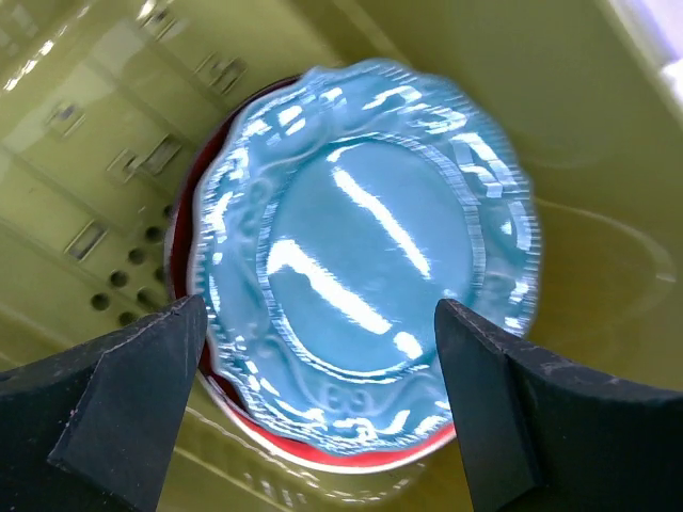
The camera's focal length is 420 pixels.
Input: What is the depth value of the surface at (340, 96)?
Output: I'd estimate 20.5 cm.
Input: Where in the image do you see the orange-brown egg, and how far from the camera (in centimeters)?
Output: I can't tell, because I don't see any orange-brown egg.
Input: Distance from camera to the scalloped teal plate @ (363, 256): does it exceed 13 cm?
Output: yep
Input: Give a pixel on the red-rimmed plate, and its distance along the optical axis in centimeters.
Output: (353, 461), 22.9 cm
